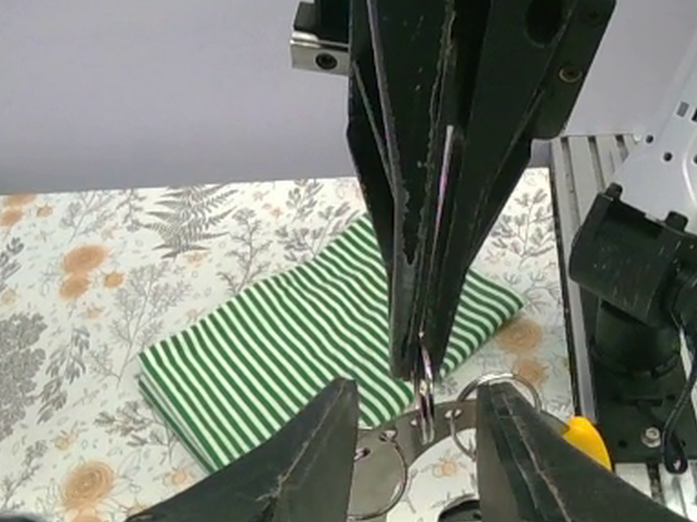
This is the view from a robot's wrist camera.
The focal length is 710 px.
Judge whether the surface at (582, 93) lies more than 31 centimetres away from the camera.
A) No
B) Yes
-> B
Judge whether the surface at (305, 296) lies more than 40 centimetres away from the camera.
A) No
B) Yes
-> B
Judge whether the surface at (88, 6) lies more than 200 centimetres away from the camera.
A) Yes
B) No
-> B
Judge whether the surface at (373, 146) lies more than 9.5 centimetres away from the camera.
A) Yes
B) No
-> A
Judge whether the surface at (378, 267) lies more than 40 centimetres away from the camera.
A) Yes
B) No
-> A
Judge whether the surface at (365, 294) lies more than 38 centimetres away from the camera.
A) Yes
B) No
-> A
